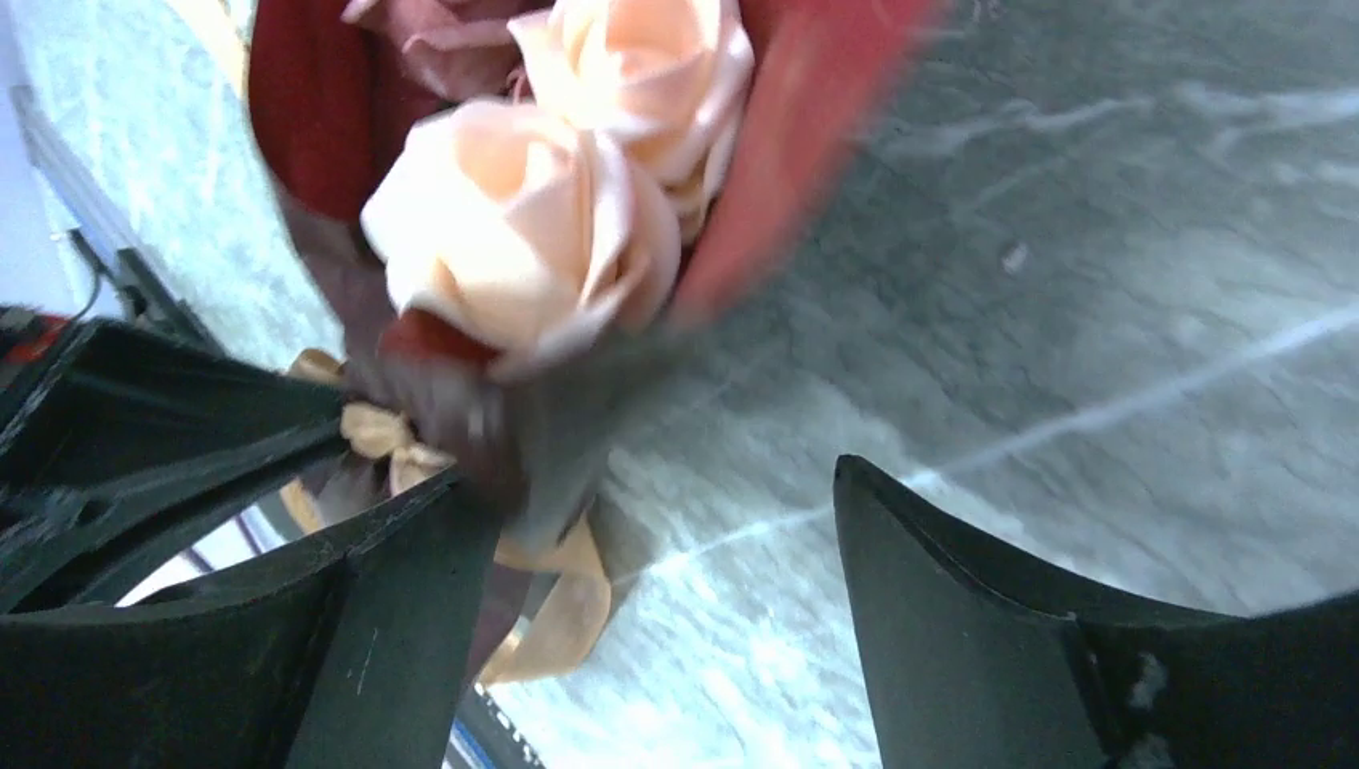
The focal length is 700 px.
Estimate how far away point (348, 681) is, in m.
0.084
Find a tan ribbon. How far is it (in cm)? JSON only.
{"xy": [545, 649], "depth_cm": 25.5}
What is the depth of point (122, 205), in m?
0.498
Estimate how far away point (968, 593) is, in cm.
7.7
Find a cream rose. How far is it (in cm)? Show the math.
Pixel: (521, 228)
Endpoints: (458, 327), (596, 134)
Apparent span = sqrt((596 - 458)**2 + (327 - 134)**2) = 237 px
True span ~ 4.4 cm
Distance from the camera = focal length * true span / apparent span = 700 * 4.4 / 237 = 13.0 cm
